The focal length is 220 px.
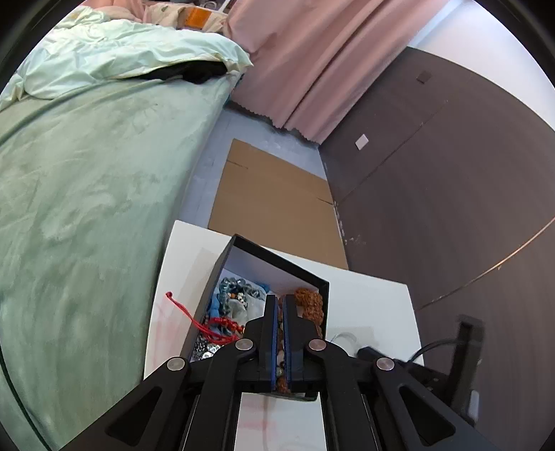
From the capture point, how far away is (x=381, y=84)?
114.2 centimetres

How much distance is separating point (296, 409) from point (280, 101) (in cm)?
153.7

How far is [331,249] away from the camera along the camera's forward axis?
3.389ft

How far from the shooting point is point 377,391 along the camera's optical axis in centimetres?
5.2

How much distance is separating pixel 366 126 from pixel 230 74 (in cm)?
93.2

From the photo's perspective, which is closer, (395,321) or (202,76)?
(395,321)

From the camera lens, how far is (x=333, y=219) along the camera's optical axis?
1.19 meters

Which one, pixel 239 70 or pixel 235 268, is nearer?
pixel 235 268

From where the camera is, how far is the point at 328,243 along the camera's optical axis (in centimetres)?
105.1

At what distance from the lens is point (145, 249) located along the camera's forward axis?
0.624ft

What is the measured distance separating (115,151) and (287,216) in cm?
83.1

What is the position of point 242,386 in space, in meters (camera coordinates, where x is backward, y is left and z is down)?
(-0.061, 0.013, 0.056)

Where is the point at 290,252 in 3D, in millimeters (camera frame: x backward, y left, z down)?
(-891, -55, 111)

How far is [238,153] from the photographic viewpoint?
1114 millimetres

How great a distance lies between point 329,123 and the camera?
144.6 centimetres

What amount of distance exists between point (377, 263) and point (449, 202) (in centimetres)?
40.3

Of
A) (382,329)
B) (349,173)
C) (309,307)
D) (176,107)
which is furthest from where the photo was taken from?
(349,173)

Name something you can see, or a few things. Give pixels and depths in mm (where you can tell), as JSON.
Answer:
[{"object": "black jewelry box", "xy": [311, 278], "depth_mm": 197}, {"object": "green blanket", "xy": [80, 181]}, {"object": "red cord bracelet", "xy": [223, 322]}, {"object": "dark wall", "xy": [454, 175], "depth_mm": 624}]
